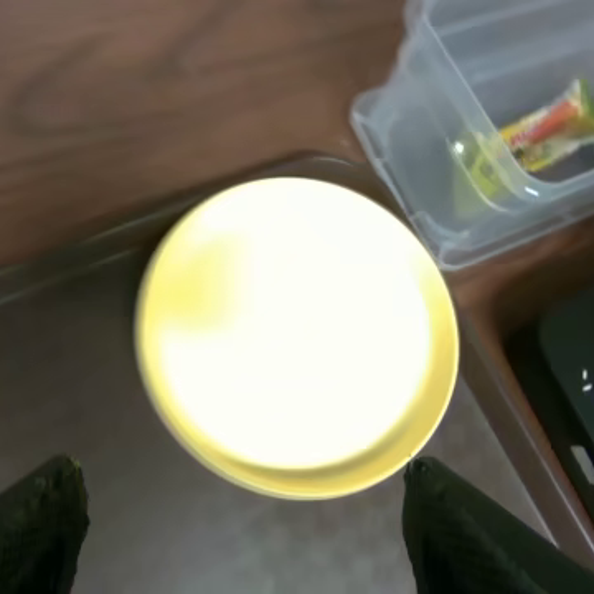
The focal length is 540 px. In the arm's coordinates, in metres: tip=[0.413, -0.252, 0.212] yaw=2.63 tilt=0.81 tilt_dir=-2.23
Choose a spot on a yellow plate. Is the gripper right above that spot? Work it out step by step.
Yellow plate: at (297, 330)
Where the gripper would land: (175, 485)
Gap right in the image ~ 0.070 m
Gap up in the image ~ 0.088 m
Image right, in the arm's axes = (cos(yaw), sin(yaw)) = (cos(2.63), sin(2.63)) = (-0.872, 0.490)
Image up, in the arm's axes = (-sin(yaw), cos(yaw)) = (-0.490, -0.872)
Move = gap right * image right + gap up * image up = 0.070 * (-0.872, 0.490) + 0.088 * (-0.490, -0.872) = (-0.104, -0.042) m
New position = tip + move = (0.413, -0.252) + (-0.104, -0.042) = (0.309, -0.294) m
Length of the move = sqrt((-0.104)**2 + (-0.042)**2) = 0.112 m
Lined up (within 0.02 m)? 0.112 >= 0.02, so no
